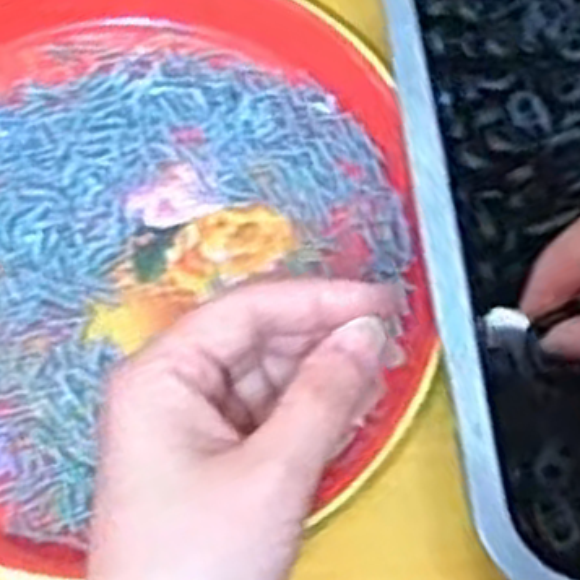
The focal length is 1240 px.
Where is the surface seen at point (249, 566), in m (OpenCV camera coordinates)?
(-0.010, 0.069, 0.308)

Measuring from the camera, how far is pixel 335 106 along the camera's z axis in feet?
1.47

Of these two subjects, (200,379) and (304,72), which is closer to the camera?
(200,379)

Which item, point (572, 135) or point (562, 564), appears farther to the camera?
point (572, 135)

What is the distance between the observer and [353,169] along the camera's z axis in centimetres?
44.4

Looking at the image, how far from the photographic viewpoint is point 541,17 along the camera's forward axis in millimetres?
448

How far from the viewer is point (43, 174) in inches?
17.17

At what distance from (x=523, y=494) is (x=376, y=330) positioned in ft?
0.29

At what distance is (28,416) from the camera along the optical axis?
0.41 meters

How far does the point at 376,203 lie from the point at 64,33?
0.13 m

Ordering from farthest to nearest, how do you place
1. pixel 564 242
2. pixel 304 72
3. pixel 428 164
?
pixel 304 72
pixel 428 164
pixel 564 242

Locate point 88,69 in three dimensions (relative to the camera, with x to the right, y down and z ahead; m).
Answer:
(-0.074, -0.081, 0.458)

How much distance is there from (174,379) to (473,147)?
15.7cm

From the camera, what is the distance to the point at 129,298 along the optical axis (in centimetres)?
42.8

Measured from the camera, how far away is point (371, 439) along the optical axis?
1.365ft

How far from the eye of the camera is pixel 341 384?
0.33 m

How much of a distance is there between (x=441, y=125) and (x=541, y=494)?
5.04 inches

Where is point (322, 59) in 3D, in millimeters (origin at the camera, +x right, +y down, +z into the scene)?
(12, -83, 445)

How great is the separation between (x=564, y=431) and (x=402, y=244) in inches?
3.36

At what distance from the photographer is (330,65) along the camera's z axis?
0.45 metres

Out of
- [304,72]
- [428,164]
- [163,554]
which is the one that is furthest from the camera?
[304,72]
